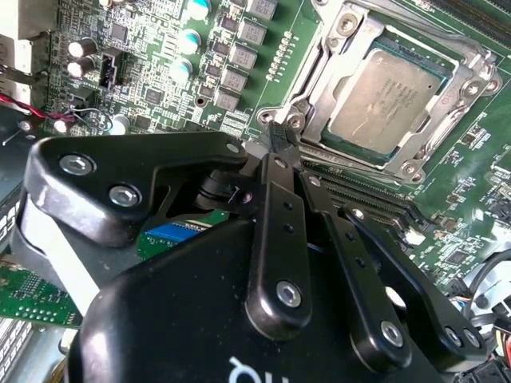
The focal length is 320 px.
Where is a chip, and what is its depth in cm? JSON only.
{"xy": [251, 32], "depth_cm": 13.0}
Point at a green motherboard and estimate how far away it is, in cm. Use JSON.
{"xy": [461, 193], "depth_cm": 19.3}
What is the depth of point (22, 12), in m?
0.107
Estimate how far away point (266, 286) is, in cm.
6.8
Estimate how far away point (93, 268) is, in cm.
6.7
